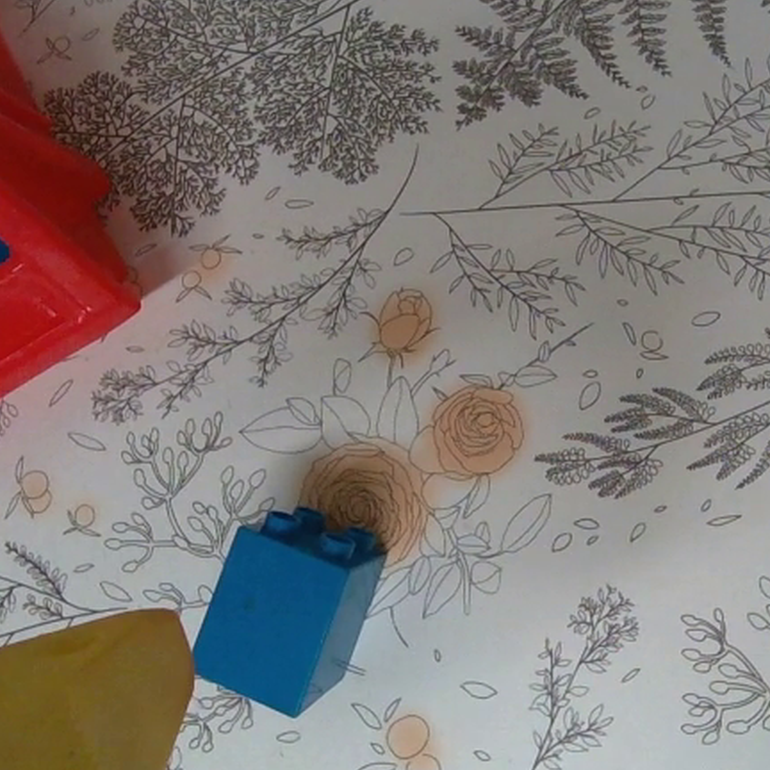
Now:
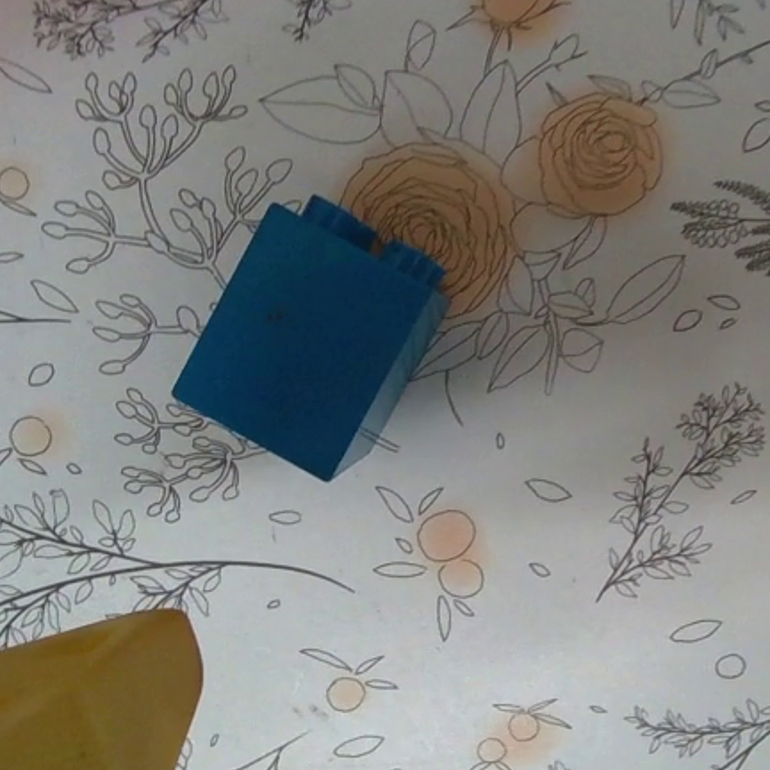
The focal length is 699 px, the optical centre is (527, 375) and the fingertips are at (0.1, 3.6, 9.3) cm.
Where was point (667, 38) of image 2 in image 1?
[511, 339]
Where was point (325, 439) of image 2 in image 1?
[290, 688]
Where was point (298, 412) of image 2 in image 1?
[270, 671]
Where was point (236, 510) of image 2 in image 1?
[252, 736]
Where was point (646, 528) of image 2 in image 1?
[558, 711]
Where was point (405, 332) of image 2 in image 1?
[334, 603]
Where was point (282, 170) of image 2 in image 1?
[259, 477]
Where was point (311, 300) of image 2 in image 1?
[269, 591]
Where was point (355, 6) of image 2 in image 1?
[295, 357]
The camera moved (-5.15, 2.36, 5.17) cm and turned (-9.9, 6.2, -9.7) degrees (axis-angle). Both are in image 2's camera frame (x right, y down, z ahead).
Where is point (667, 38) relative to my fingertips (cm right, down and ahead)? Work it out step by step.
Match in image 1: (511, 339)
Lens distortion: small
Corrected for the turn = (511, 339) rotated by (9.9, -6.2, 9.7) degrees = (451, 206)
Parallax in x = 451 - 667 = -216 px
Pixels from centre = 451 - 527 = -76 px
Depth = (focal length · move right - pixels from centre · move ahead) / parallax = (699 · (-5.15) - (-76) · 5.17) / (-216) = (-3599.85 - (-392.92)) / (-216) = -3206.93 / (-216) = 14.8 cm
Right of the camera = (x - centre x) · depth / focal length = (667 - 527) · 14.8 / 699 = 3.0 cm
Down from the camera = (y - centre y) · depth / focal length = (38 - 375) · 14.8 / 699 = -7.1 cm
Offset = (right, down, depth) - fingertips = (3.0, -7.1, 14.8) - (0.1, 3.6, 9.3) = (2.9, -10.7, 5.5) cm
Between the fingers? no
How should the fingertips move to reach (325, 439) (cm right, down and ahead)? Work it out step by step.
Match in image 1: (290, 688)
Lens distortion: small
Corrected for the turn = (290, 688) rotated by (9.9, -6.2, 9.7) degrees = (179, 514)
Parallax in x = 179 - 325 = -146 px
Pixels from centre = 179 - 527 = -348 px
Depth = (focal length · move right - pixels from centre · move ahead) / parallax = (699 · (-5.15) - (-348) · 5.17) / (-146) = (-3599.85 - (-1799.16)) / (-146) = -1800.69 / (-146) = 12.3 cm
Right of the camera = (x - centre x) · depth / focal length = (325 - 527) · 12.3 / 699 = -3.6 cm
Down from the camera = (y - centre y) · depth / focal length = (439 - 375) · 12.3 / 699 = 1.1 cm
Offset = (right, down, depth) - fingertips = (-3.6, 1.1, 12.3) - (0.1, 3.6, 9.3) = (-3.7, -2.5, 3.0) cm
Between the fingers? no
